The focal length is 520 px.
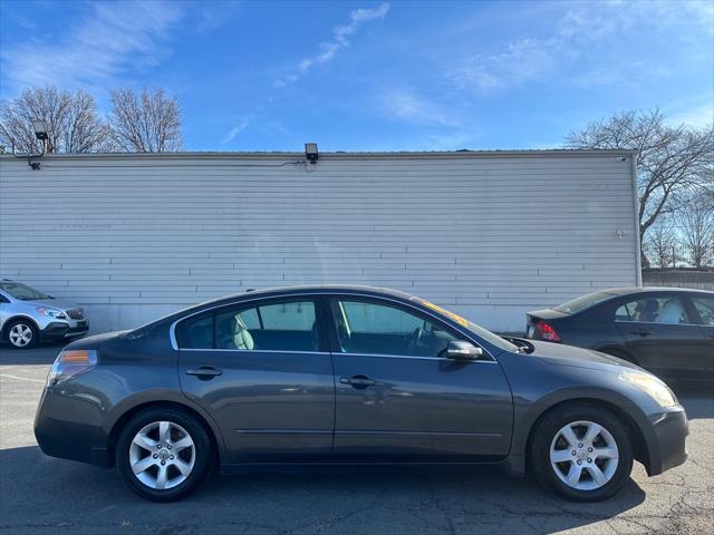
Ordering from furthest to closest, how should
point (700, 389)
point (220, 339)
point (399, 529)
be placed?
point (700, 389) → point (220, 339) → point (399, 529)

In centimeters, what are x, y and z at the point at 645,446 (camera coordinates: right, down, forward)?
(201, 125, 365)

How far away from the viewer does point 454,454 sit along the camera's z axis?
365 centimetres

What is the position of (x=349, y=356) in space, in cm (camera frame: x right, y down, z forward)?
(-5, 64, 374)

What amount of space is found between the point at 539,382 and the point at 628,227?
1109cm

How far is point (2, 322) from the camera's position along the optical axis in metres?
11.1

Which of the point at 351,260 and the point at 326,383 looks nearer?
the point at 326,383

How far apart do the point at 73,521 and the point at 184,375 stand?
116 cm

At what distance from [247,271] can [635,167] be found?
33.3 feet

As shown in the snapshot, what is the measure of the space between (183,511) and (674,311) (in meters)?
6.21

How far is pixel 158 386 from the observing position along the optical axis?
3693 millimetres

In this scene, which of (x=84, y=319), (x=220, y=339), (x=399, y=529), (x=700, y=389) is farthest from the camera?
(x=84, y=319)

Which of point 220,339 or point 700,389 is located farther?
point 700,389

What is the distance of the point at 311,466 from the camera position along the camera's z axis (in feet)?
12.1

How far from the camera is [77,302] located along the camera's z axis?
13.6 metres

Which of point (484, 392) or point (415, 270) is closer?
point (484, 392)

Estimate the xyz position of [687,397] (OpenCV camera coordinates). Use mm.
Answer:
(4228, 1661, 6684)

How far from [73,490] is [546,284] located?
11.6 m

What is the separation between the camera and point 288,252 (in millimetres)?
13523

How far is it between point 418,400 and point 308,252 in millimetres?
10105

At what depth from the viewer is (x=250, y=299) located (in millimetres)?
4023

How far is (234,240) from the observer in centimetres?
1355

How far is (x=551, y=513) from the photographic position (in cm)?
348
